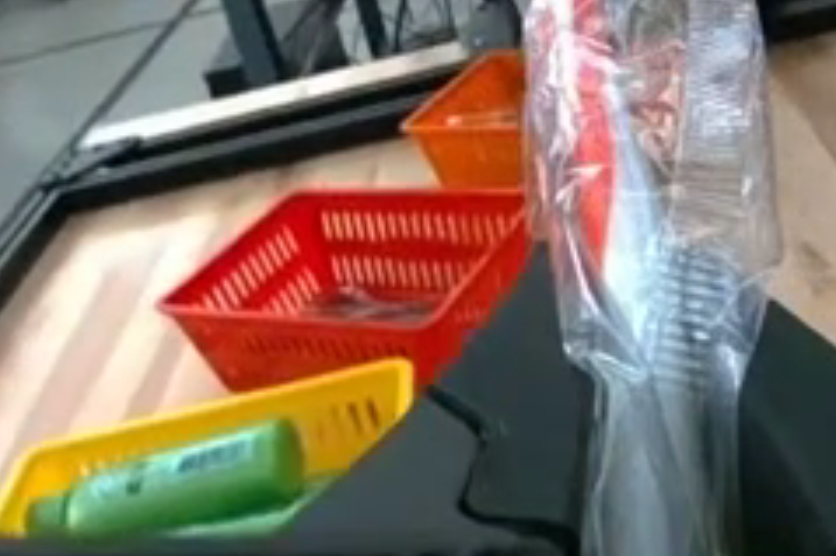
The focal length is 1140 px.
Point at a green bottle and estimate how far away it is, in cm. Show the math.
Position in the image: (218, 480)
Edge pixels: (25, 527), (303, 457)
Size in the image = √((303 − 25)² + (527 − 457)²) = 287 px
Physical size ≈ 11.1 cm
Depth = focal length × physical size ÷ size in the image = 1140 × 11.1 ÷ 287 = 44.1 cm
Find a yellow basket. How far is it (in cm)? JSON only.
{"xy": [344, 403], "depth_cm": 44.2}
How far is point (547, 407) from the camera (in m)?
0.073
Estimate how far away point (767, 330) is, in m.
0.086
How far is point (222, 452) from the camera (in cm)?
41.9
